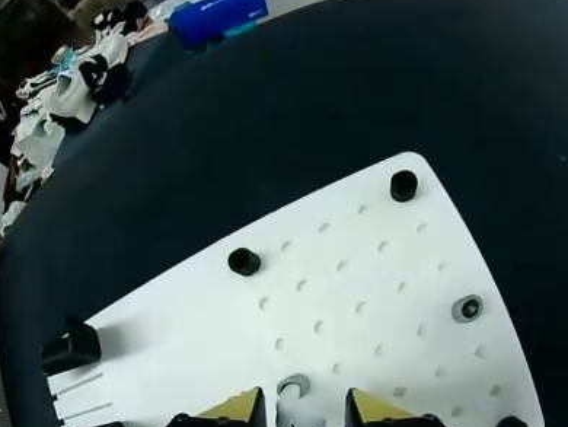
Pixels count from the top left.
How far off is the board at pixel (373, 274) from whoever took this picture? It's about 126 millimeters away.
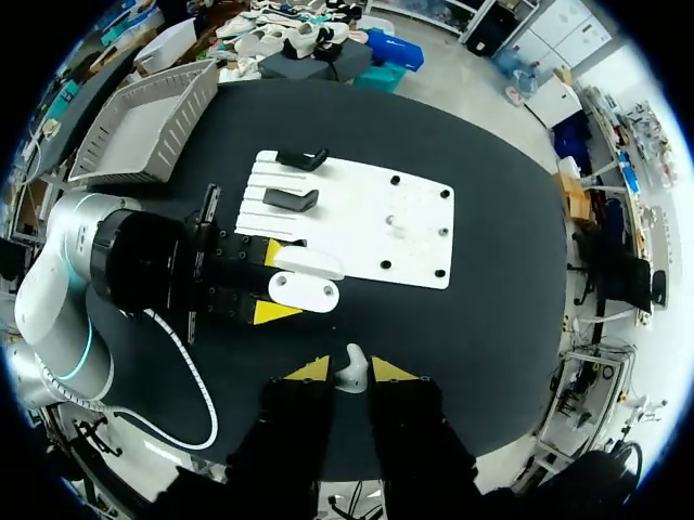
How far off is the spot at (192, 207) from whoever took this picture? It's about 267 millimeters away.
